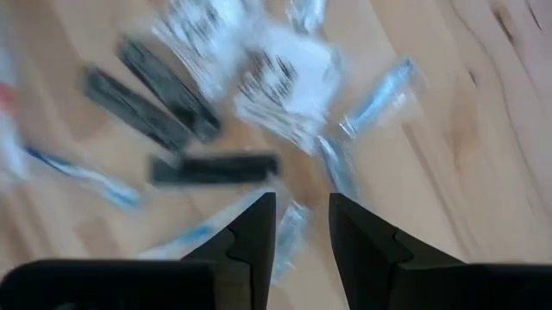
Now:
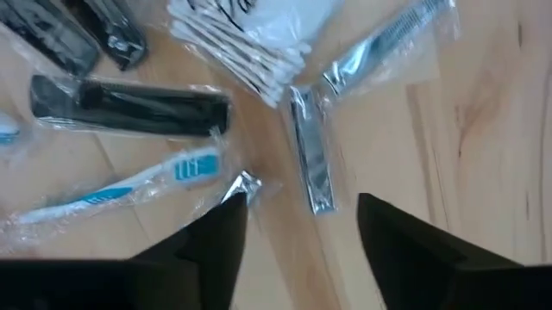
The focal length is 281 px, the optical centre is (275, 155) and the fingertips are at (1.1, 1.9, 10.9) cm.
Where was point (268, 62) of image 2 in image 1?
[301, 122]
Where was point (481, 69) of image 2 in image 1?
[454, 105]
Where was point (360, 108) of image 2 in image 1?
[372, 145]
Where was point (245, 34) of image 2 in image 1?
[283, 109]
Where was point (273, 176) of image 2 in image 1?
[316, 202]
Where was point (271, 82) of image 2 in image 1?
[304, 135]
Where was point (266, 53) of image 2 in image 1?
[298, 117]
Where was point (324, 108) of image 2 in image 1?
[345, 149]
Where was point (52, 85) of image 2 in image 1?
[165, 165]
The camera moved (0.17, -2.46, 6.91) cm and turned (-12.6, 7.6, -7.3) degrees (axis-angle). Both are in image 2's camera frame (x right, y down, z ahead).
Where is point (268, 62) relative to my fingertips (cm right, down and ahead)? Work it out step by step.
Same point in image 1: (301, 122)
Lens distortion: small
Corrected for the turn = (301, 122) rotated by (12.6, -7.6, 7.3) degrees = (272, 58)
Parallax in x = 272 − 268 = 4 px, too small to triangulate
Depth ≈ 15.7 cm
Right of the camera = (x − centre x) × depth ÷ focal length = (268 − 275) × 15.7 ÷ 281 = -0.4 cm
Down from the camera = (y − centre y) × depth ÷ focal length = (62 − 155) × 15.7 ÷ 281 = -5.2 cm
Offset = (right, down, depth) − fingertips = (-0.4, -5.2, 15.7) − (1.1, 1.9, 10.9) = (-1.5, -7.1, 4.8) cm
Between the fingers? no
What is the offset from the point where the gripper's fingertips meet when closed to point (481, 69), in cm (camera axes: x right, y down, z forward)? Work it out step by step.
Same point in image 1: (454, 105)
Lens distortion: small
Corrected for the turn = (454, 105) rotated by (12.6, -7.6, 7.3) degrees = (422, 65)
Parallax in x = 422 − 481 = -59 px
Pixels from centre = 422 − 275 = 147 px
Depth = (focal length × move right − pixels from centre × move ahead) ÷ parallax = (281 × 0.17 − 147 × 6.91) ÷ (-59) = (47.77 − 1015.77) ÷ (-59) = -968 ÷ (-59) = 16.4 cm
Right of the camera ≈ 12.1 cm
Down from the camera ≈ -5.2 cm
Offset = (right, down, depth) − fingertips = (12.1, -5.2, 16.4) − (1.1, 1.9, 10.9) = (11.0, -7.1, 5.5) cm
Between the fingers? no
